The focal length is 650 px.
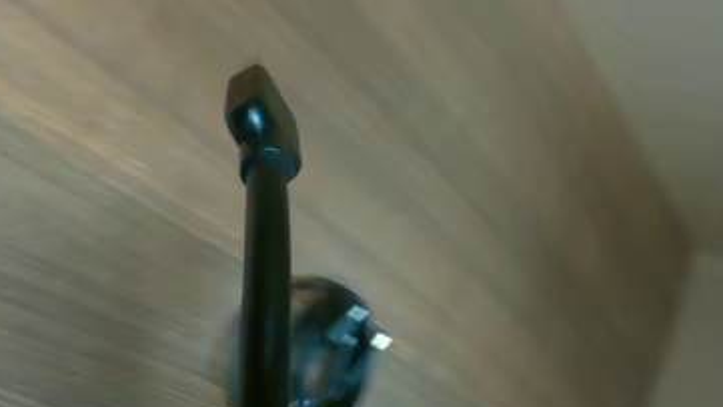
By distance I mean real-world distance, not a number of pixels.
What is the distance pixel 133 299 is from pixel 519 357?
469 mm

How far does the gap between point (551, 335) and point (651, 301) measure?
0.945ft

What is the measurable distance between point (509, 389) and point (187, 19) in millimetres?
516

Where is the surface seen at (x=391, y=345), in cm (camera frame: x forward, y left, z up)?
(54.6, -2.3, -11.8)

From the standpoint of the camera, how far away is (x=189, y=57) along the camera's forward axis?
0.372 metres

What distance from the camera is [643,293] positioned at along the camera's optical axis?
0.948m

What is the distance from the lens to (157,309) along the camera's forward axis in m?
0.373

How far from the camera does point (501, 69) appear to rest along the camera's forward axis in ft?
2.034

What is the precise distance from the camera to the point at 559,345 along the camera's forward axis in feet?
2.547

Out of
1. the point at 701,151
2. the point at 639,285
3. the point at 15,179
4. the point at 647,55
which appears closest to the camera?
the point at 15,179

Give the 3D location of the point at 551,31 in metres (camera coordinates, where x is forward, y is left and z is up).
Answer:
(0.678, -0.184, 0.170)

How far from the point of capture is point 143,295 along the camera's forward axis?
0.365 metres

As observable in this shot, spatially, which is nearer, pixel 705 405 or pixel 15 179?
pixel 15 179

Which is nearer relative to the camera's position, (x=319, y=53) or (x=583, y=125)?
(x=319, y=53)

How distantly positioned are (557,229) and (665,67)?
7.74 inches

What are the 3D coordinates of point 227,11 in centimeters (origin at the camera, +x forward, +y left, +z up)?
(38.9, 8.2, 11.7)

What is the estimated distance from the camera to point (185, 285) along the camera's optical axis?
38.6cm

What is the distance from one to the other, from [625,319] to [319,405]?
579 millimetres

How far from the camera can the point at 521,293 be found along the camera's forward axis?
0.696 m

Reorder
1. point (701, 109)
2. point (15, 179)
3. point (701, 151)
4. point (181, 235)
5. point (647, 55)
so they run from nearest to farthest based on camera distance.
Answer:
point (15, 179)
point (181, 235)
point (647, 55)
point (701, 109)
point (701, 151)

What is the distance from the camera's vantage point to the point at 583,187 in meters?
0.772

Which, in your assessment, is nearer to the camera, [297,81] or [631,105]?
[297,81]

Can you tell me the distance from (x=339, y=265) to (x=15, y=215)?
0.799 feet
